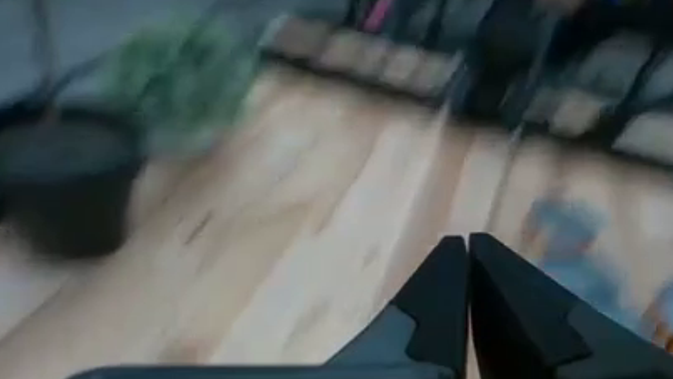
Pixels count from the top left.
Q: How far apart are pixel [304, 212] and pixel [4, 30] in real space, point to point in cm? Roughly is fine. Just the number.
A: 299
Q: How far from the camera would you say pixel [304, 212] is in cm? Roughly is fine. Just the number.
A: 56
Q: Who's closer to the camera, pixel [149, 284] or pixel [4, 30]?
A: pixel [149, 284]
Q: Does pixel [540, 147] appear closer to the camera than pixel [70, 251] in this picture?
A: no
Q: Along the viewing direction, how far away is pixel [526, 167] in cm? Roughly is fine. Just the number.
A: 68
Q: Give the depth of pixel [207, 177] relative to the camera. Give it in cm. Roughly is fine. Just the number.
A: 59
Q: what's the real distance pixel [540, 147] to pixel [207, 177]
Give it in cm. Roughly is fine. Just the number.
A: 44
